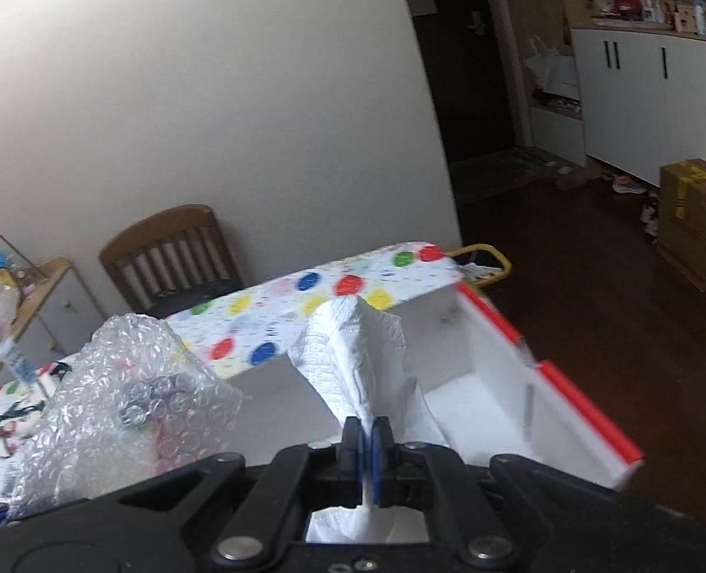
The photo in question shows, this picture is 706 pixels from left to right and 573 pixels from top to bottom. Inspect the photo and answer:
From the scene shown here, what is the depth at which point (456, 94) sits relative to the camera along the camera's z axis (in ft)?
8.402

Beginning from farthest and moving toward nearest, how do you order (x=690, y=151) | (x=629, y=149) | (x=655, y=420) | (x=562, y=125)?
(x=562, y=125) → (x=629, y=149) → (x=690, y=151) → (x=655, y=420)

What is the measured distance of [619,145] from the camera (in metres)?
1.799

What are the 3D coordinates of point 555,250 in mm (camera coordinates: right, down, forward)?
(897, -177, 1734)

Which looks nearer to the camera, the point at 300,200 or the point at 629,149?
the point at 300,200

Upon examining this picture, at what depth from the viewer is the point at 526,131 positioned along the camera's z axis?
2648 millimetres

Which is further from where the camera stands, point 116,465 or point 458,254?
point 458,254

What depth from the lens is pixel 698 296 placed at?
4.013 ft

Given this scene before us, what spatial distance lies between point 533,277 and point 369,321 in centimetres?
163.2

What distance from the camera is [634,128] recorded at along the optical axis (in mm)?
1626

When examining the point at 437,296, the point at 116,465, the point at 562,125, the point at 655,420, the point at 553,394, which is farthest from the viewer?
the point at 562,125

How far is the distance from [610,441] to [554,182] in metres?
2.399

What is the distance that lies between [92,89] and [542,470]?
1330 millimetres

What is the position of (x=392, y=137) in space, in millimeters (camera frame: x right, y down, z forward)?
(112, -445, 1205)

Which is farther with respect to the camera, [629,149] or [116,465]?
[629,149]

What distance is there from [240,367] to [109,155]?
0.952 metres

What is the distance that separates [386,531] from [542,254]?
5.948 ft

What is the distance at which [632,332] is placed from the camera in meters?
1.216

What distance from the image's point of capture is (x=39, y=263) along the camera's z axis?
1.140 meters

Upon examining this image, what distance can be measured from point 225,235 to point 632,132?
1.887m

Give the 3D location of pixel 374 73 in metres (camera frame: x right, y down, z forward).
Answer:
(0.055, -0.612, 1.103)

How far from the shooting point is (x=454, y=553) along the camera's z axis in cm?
5.7

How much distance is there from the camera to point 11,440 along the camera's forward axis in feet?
1.540
